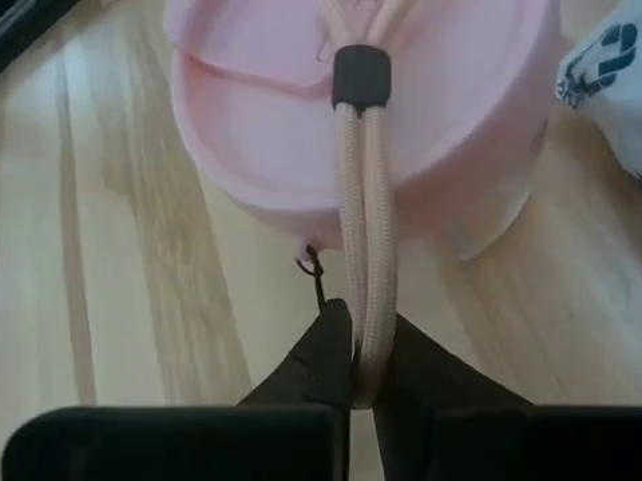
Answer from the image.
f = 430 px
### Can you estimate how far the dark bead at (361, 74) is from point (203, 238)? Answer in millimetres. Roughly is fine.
145 mm.

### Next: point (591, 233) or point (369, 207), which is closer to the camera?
Point (369, 207).

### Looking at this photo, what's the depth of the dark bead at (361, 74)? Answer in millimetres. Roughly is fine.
88 mm.

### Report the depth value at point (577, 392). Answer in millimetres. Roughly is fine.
130 mm.

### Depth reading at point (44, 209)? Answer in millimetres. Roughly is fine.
281 mm.

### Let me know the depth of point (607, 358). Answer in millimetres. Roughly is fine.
129 mm.

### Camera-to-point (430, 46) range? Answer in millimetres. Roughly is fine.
93 mm.

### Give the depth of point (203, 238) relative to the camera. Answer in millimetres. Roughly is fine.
212 mm.

